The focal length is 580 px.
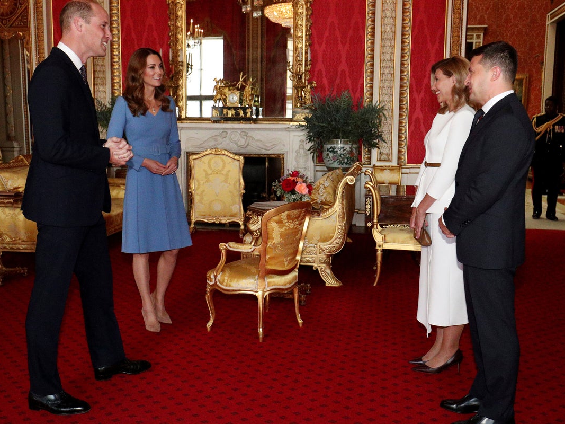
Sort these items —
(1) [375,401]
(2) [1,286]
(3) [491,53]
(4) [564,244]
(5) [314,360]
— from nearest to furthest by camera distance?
(3) [491,53]
(1) [375,401]
(5) [314,360]
(2) [1,286]
(4) [564,244]

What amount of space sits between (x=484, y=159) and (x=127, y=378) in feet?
7.32

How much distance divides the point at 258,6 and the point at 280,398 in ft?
21.6

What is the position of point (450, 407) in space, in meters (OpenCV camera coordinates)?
(0.83, 0.97, 2.87)

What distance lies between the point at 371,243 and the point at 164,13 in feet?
15.1

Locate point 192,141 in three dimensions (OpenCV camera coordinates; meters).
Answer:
(-1.29, -1.00, 8.31)

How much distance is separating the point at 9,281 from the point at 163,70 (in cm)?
279

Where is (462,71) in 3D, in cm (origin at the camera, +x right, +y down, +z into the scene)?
(97, -75, 311)

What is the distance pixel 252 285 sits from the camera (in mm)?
3855

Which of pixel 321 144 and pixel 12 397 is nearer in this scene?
pixel 12 397

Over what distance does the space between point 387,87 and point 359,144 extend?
870 mm

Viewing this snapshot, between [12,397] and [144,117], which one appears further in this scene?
[144,117]

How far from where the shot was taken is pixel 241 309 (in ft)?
15.0

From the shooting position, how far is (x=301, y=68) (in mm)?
8170

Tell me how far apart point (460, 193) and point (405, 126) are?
5760 millimetres

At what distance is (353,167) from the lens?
17.9 feet

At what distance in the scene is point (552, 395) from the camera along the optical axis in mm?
3092

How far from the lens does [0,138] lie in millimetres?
9626

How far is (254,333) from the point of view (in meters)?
4.01

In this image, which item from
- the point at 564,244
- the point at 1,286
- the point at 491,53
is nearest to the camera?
the point at 491,53

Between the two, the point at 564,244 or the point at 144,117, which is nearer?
the point at 144,117

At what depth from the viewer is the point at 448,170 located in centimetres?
301

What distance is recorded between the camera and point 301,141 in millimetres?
8006
